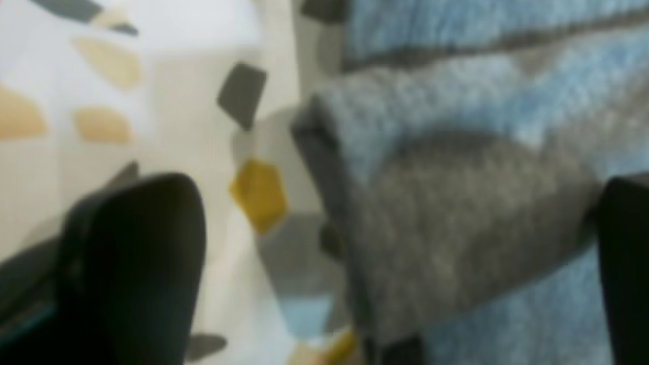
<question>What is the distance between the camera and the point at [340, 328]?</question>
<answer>Approximately 0.132 meters</answer>
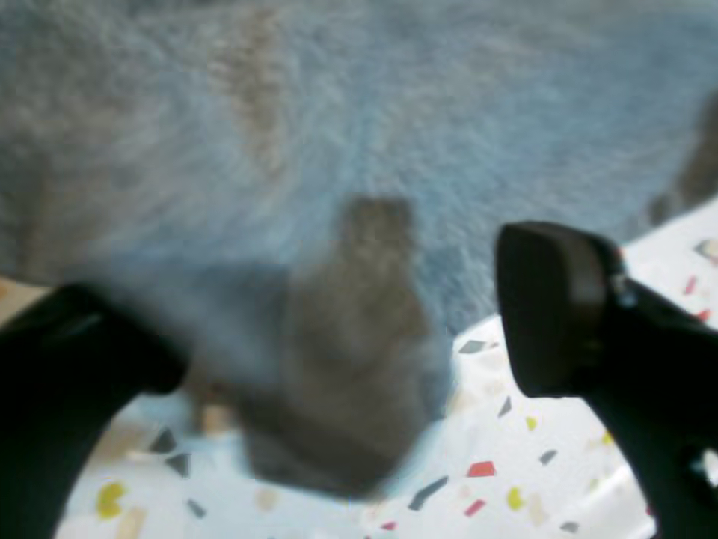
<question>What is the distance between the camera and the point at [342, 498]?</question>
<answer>Approximately 0.161 meters</answer>
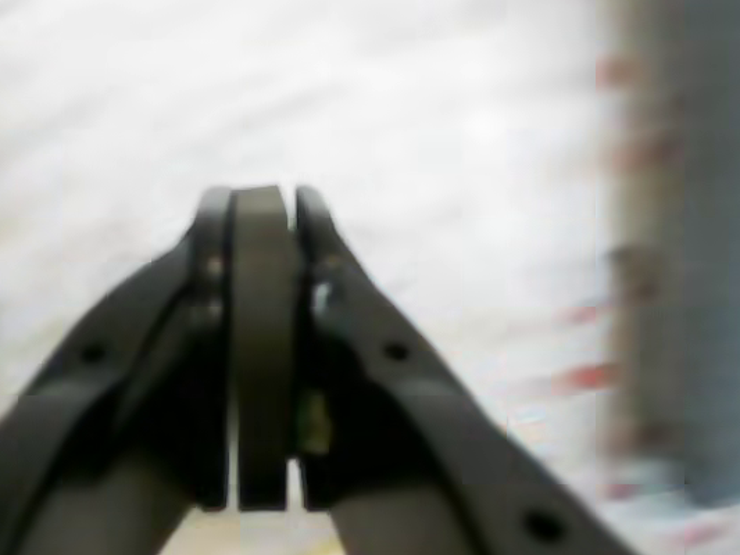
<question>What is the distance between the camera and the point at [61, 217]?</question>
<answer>Approximately 0.191 meters</answer>
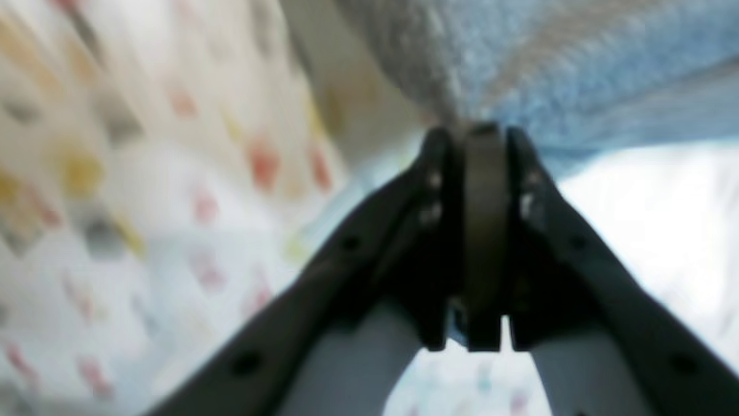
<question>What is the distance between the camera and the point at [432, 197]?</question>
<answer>Approximately 0.098 meters</answer>
